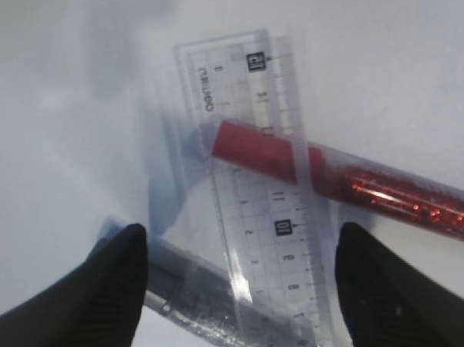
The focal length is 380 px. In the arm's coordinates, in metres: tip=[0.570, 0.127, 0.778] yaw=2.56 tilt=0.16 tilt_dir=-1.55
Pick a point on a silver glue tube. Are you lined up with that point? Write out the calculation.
Silver glue tube: at (196, 304)
Going straight down, the gripper lands at: (242, 240)
Error right in the image ≈ -0.015 m
Error up in the image ≈ -0.022 m
Image right, in the arm's axes = (cos(yaw), sin(yaw)) = (cos(2.56), sin(2.56)) = (-0.836, 0.549)
Image up, in the arm's axes = (-sin(yaw), cos(yaw)) = (-0.549, -0.836)
Move = error right × image right + error up × image up = -0.015 × (-0.836, 0.549) + (-0.022) × (-0.549, -0.836) = (0.025, 0.010) m
Goal = tip + move = (0.570, 0.127) + (0.025, 0.010) = (0.595, 0.137) m
Distance to move = √(0.025² + 0.010²) = 0.027 m
Lined up (within 0.02 m)? 0.027 ≥ 0.02, so no
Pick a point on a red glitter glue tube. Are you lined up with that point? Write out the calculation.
Red glitter glue tube: at (357, 186)
Going straight down, the gripper lands at: (242, 240)
Error right in the image ≈ 0.035 m
Error up in the image ≈ 0.021 m
Image right, in the arm's axes = (cos(yaw), sin(yaw)) = (cos(2.56), sin(2.56)) = (-0.836, 0.549)
Image up, in the arm's axes = (-sin(yaw), cos(yaw)) = (-0.549, -0.836)
Move = error right × image right + error up × image up = 0.035 × (-0.836, 0.549) + 0.021 × (-0.549, -0.836) = (-0.041, 0.002) m
Goal = tip + move = (0.570, 0.127) + (-0.041, 0.002) = (0.529, 0.129) m
Distance to move = √((-0.041)² + 0.002²) = 0.041 m
Lined up (within 0.02 m)? 0.041 ≥ 0.02, so no
